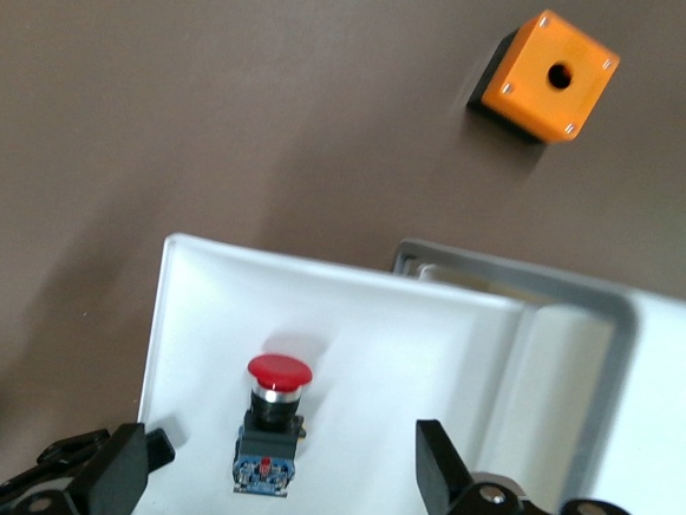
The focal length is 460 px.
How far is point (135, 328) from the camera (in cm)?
42.8
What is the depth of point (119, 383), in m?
0.44
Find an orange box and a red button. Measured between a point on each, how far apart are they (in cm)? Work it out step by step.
Orange box: at (542, 83), depth ~ 36.5 cm
Red button: at (278, 372), depth ~ 24.7 cm
Offset in the image plane ~ 28.9 cm
Depth offset = 36.5 - 24.7 = 11.8 cm
Straight-line distance = sqrt(offset in the image plane**2 + depth offset**2) = sqrt(28.9**2 + 11.8**2) = 31.2 cm
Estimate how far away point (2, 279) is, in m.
0.41
